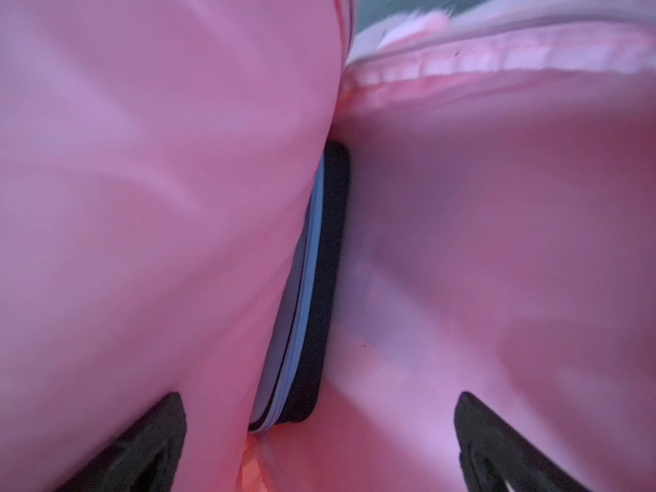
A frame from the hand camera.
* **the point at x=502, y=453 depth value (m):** 0.071
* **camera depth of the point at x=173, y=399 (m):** 0.086
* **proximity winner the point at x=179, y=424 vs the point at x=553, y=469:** point at x=553, y=469
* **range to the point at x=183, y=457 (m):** 0.115
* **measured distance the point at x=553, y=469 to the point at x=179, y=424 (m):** 0.102
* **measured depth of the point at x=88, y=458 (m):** 0.079
